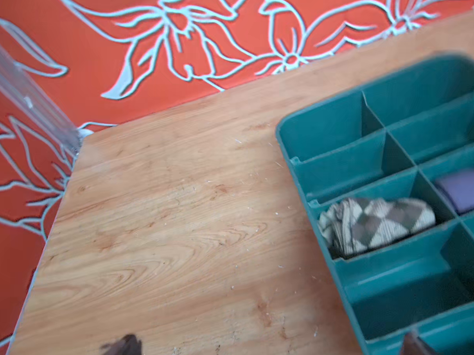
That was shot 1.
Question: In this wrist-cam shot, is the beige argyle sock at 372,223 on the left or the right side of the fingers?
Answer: right

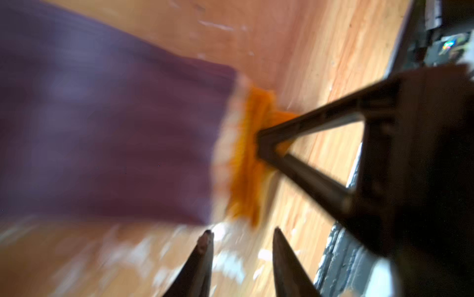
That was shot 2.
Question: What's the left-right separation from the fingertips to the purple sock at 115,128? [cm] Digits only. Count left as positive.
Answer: +6.5

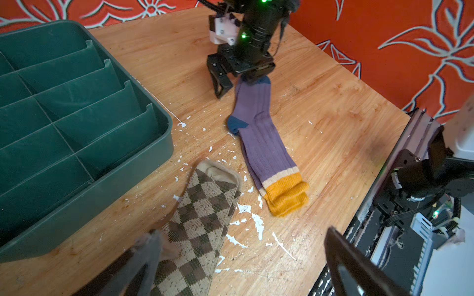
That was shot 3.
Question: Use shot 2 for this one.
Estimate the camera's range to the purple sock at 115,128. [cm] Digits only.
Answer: 8.7

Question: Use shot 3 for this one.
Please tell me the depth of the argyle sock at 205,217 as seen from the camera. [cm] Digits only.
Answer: 25.9

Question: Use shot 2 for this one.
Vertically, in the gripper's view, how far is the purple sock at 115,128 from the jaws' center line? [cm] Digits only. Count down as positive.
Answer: -5.5

